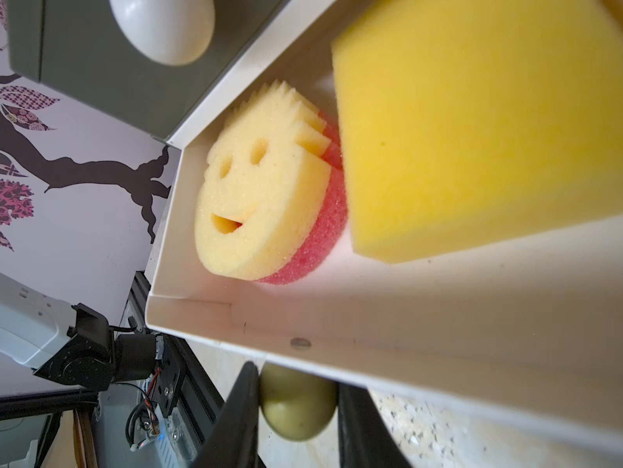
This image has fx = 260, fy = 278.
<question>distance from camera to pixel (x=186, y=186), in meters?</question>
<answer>Roughly 0.163 m from the viewpoint.</answer>
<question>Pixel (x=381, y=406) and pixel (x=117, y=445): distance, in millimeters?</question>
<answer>Around 576 mm.</answer>
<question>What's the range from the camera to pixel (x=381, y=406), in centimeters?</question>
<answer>About 18.0 cm.</answer>
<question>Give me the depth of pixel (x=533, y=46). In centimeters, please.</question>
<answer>Around 6.4 cm.</answer>
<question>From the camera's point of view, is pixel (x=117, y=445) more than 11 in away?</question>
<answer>Yes</answer>
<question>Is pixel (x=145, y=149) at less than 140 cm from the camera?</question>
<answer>Yes</answer>
